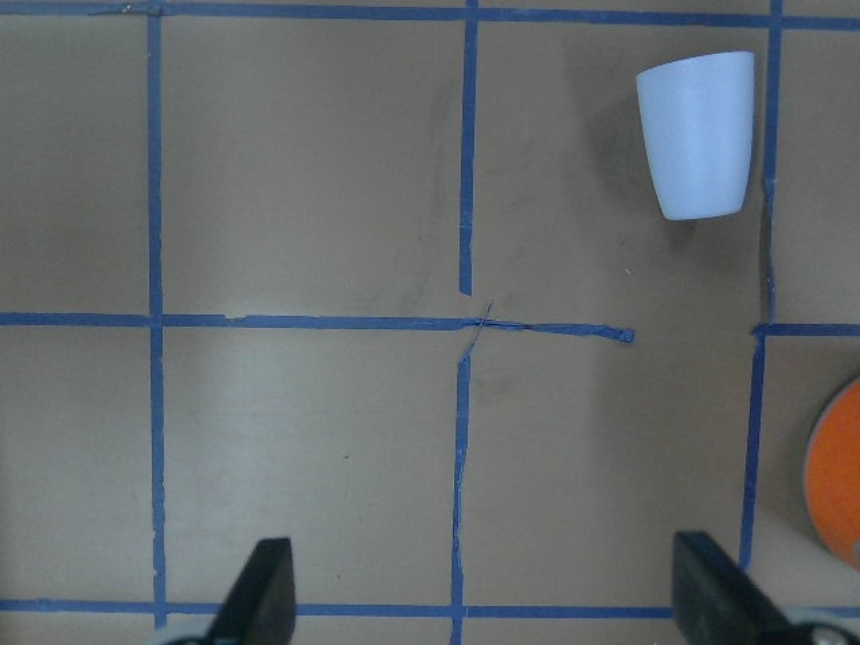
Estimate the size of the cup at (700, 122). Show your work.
Physical size ~ 10.7 cm
Edge pixels: (693, 58), (711, 217)
Apparent size = sqrt((711 - 693)**2 + (217 - 58)**2) = 160 px
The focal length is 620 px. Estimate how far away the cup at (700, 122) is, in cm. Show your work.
Depth = focal length * physical size / apparent size = 620 * 10.7 / 160 = 41.5 cm
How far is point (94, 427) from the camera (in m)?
0.498
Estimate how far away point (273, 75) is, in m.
0.476
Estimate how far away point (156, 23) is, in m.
0.471
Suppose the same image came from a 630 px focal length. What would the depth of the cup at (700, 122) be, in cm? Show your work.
Depth = focal length * physical size / apparent size = 630 * 10.7 / 160 = 42.1 cm
